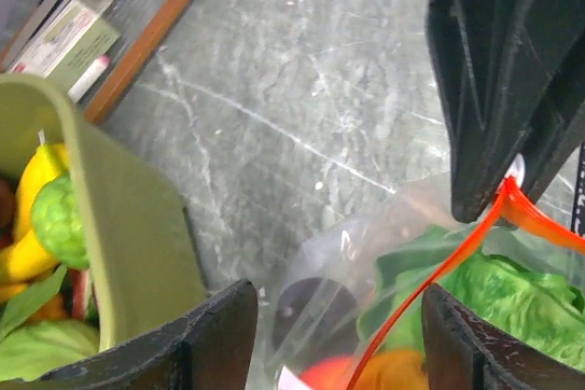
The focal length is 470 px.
<question>distance gripper fingertips→the green cabbage at (44,346)?
A. 0.08m
B. 0.16m
C. 0.31m
D. 0.60m</question>
<answer>C.</answer>
